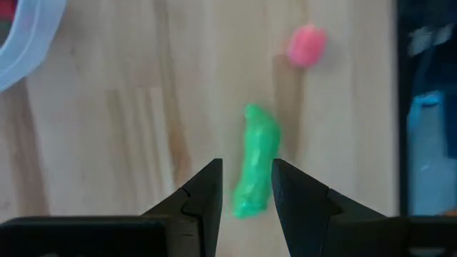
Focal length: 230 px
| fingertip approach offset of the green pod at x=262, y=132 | 9cm. |
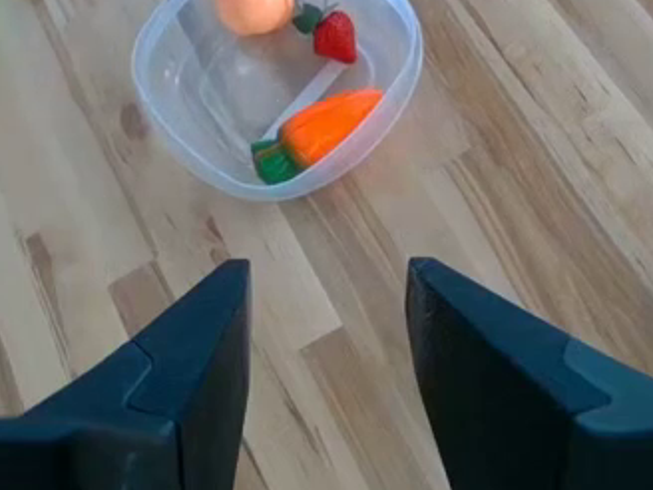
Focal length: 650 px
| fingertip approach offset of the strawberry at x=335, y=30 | 34cm. |
